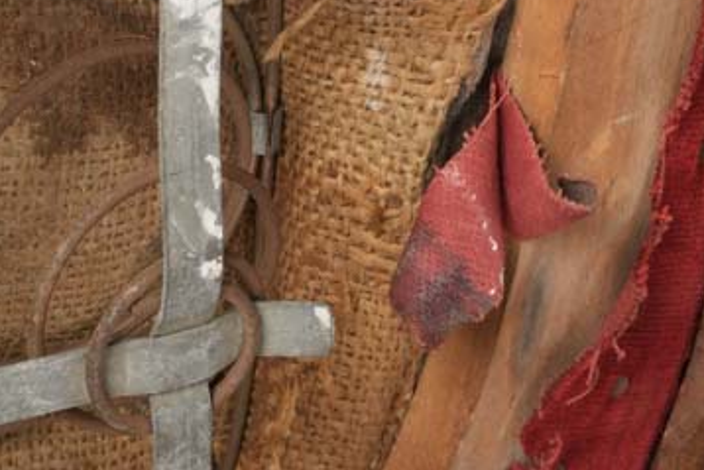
From where the picture was taken, point (559, 264) is about 83 centimeters away.
A string stretched from the red fabric scrap at (476, 223) to point (260, 177) would measure 5 centimeters.
From the lens, the red fabric scrap at (476, 223) is about 81 centimeters away.
Looking through the camera, point (262, 14) is about 82 centimeters away.
The range from the camera to point (260, 177) is 83 centimeters.
The image puts point (659, 148) at a depth of 82 centimeters.
Measured in 3D, the distance from point (559, 264) to point (262, 14) is 8 centimeters.
